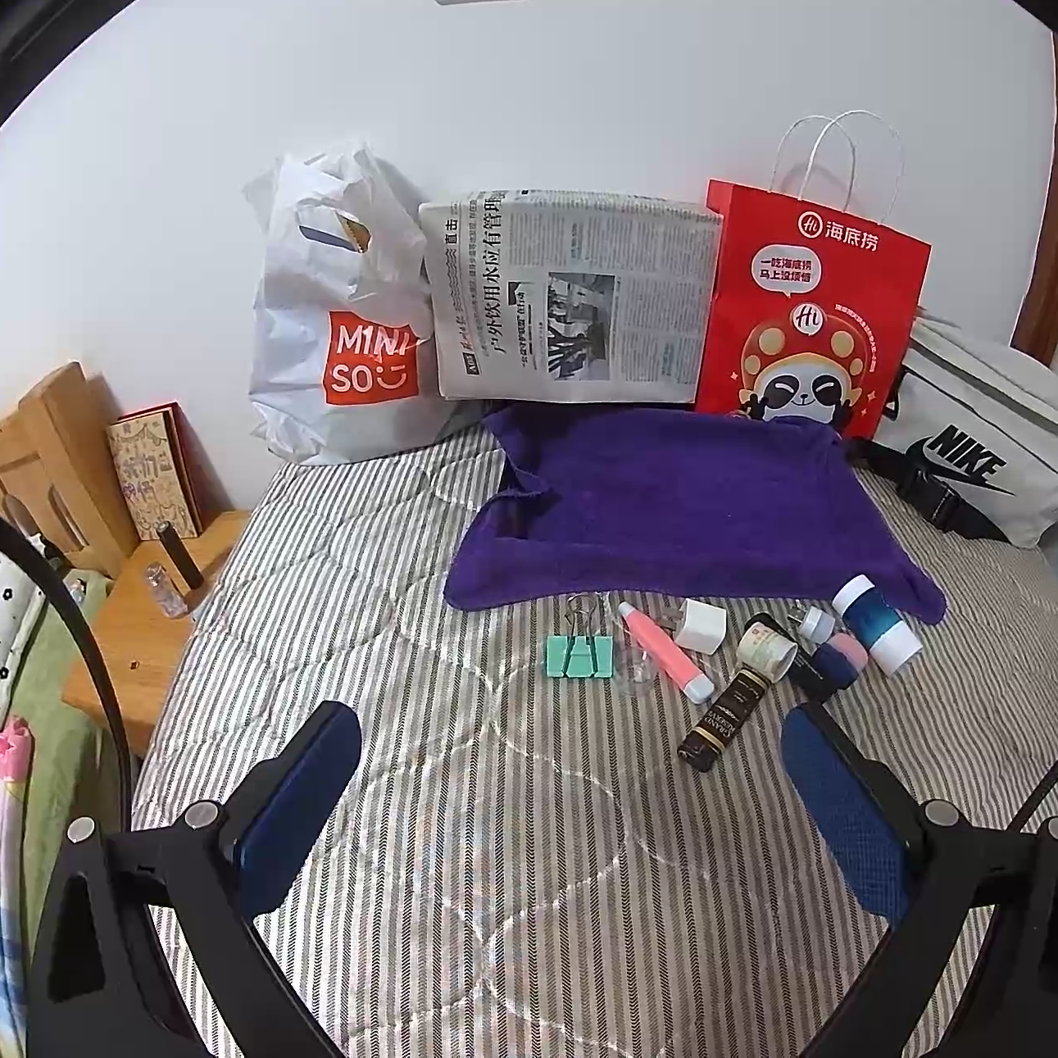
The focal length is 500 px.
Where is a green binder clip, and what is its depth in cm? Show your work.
Location: (578, 652)
Edges: (549, 635), (610, 635)
Span in pixels = 610 - 549 = 61 px
Physical span ≈ 3.8 cm
Depth = focal length * physical span / span in pixels = 500 * 3.8 / 61 = 31.1 cm
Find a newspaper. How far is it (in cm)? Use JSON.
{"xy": [565, 297], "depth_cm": 41.6}
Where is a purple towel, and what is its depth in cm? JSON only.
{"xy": [665, 501], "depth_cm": 43.4}
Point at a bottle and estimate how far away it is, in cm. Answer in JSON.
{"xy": [160, 586], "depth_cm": 49.3}
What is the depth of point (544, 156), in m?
0.39
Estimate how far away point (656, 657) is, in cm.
31.9
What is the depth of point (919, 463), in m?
0.47
